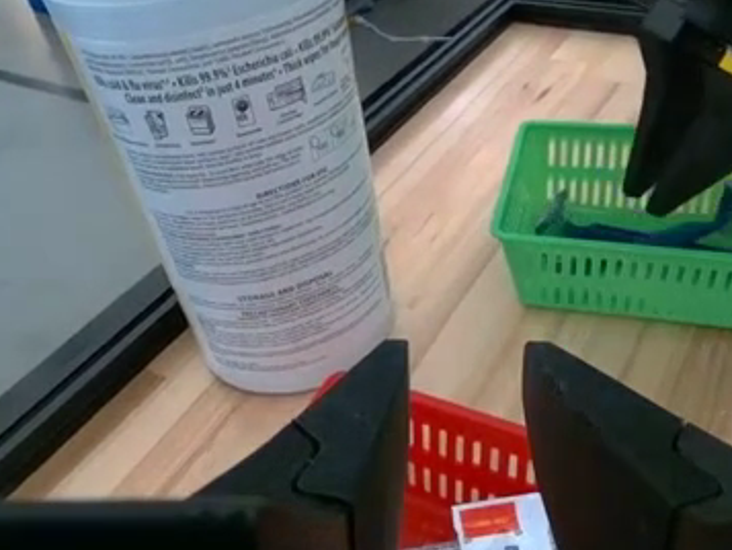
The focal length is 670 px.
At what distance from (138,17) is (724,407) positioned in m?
0.28

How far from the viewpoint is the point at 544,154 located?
39.0 cm

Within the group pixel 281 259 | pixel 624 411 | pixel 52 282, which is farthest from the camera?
pixel 52 282

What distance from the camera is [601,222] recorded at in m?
0.39

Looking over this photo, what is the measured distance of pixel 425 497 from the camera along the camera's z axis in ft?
0.89

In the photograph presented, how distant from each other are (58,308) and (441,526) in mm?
1748

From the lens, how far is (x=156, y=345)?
36.3 cm

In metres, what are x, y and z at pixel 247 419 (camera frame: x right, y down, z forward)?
(-0.056, 0.069, 0.324)

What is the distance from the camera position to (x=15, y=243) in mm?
2045

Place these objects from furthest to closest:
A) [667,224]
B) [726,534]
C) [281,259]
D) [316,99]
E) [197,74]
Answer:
[667,224], [281,259], [316,99], [197,74], [726,534]

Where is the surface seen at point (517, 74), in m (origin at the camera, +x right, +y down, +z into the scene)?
(0.131, -0.172, 0.558)

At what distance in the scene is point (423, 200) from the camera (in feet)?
1.44

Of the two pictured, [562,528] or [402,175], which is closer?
[562,528]

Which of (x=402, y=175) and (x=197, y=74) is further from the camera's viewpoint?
(x=402, y=175)

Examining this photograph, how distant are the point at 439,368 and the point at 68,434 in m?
0.18

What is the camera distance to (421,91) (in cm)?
53.6

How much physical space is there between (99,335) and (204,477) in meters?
0.10

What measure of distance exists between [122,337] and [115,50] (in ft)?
0.59

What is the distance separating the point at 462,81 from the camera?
0.56 meters

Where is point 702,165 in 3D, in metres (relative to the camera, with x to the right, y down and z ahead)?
(0.144, -0.047, 0.274)

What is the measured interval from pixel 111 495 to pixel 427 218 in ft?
0.77

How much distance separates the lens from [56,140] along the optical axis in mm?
2490

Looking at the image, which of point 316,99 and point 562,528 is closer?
point 562,528
